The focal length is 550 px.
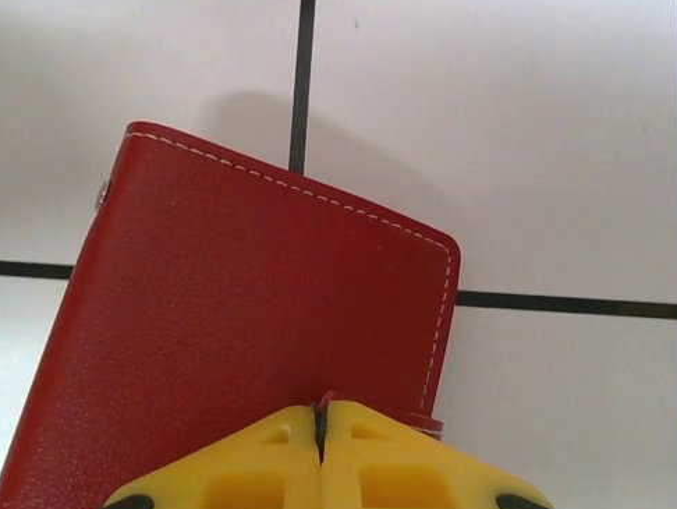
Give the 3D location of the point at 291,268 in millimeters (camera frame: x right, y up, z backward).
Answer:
(-10, -3, -113)

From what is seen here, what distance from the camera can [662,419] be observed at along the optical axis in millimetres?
137

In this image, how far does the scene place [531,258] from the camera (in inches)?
5.49

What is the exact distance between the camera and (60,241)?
0.136m

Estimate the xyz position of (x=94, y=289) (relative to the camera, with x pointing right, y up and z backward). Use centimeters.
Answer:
(-4.7, -0.7, -10.3)

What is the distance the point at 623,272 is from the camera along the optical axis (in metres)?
0.140

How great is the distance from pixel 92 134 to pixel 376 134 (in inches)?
2.91

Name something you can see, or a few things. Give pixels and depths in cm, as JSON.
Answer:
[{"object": "red card holder", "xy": [243, 340], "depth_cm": 10.9}]

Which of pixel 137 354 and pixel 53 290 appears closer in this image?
pixel 137 354

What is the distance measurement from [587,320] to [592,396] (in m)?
0.018

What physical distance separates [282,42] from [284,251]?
63mm

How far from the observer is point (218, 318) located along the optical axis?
0.353 ft

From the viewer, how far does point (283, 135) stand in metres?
0.140

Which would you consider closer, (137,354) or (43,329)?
(137,354)

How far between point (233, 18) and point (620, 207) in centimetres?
11.1

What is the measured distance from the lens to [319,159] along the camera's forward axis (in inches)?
5.52

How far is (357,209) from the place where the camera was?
118 mm

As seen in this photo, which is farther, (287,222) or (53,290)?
(53,290)
